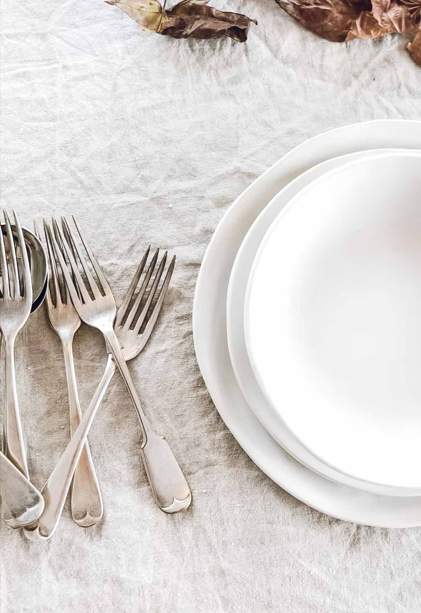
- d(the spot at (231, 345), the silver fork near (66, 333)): 4.5 inches
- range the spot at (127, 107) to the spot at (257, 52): 3.9 inches
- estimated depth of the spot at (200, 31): 17.4 inches
